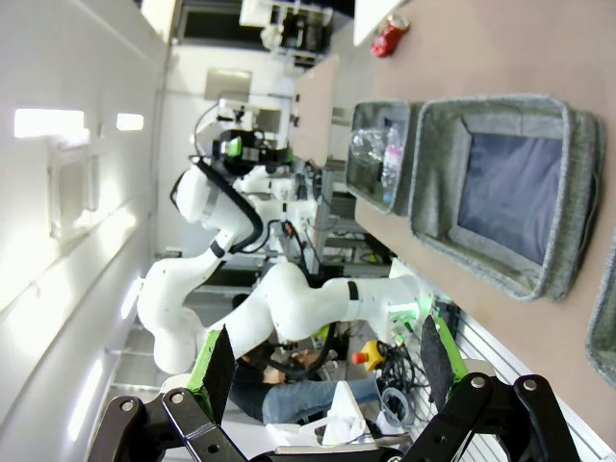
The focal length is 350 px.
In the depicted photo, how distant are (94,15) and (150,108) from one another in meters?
2.301

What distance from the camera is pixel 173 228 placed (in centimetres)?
504.8

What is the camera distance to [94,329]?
288.3cm

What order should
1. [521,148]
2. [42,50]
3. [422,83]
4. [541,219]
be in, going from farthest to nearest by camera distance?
[42,50] > [422,83] > [521,148] > [541,219]

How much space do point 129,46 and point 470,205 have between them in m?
4.286

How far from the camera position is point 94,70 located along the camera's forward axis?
260.8cm

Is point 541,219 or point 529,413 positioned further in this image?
point 541,219

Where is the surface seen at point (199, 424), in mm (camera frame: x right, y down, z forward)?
(-32, 56, 92)

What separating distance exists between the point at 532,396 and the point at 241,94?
5939 millimetres

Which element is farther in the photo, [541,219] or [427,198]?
[427,198]

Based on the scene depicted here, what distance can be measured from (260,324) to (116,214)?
3375mm

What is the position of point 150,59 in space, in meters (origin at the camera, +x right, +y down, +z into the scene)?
(-2.194, -2.549, 4.204)

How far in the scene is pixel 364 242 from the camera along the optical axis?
7.891ft

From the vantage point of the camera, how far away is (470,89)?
51.5cm

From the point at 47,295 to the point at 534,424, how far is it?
9.130 ft

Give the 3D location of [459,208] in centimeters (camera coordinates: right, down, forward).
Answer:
(25.1, -5.1, 53.7)

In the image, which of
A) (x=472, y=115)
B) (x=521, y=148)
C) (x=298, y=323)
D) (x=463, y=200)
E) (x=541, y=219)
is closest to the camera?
(x=541, y=219)

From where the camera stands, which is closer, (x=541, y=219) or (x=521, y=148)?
(x=541, y=219)

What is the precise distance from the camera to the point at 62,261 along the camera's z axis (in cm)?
228.8

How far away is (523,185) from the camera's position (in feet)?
1.326

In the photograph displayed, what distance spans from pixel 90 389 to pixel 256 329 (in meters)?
2.833

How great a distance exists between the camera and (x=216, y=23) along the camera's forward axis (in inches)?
207.71

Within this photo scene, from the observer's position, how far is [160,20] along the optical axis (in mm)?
4807
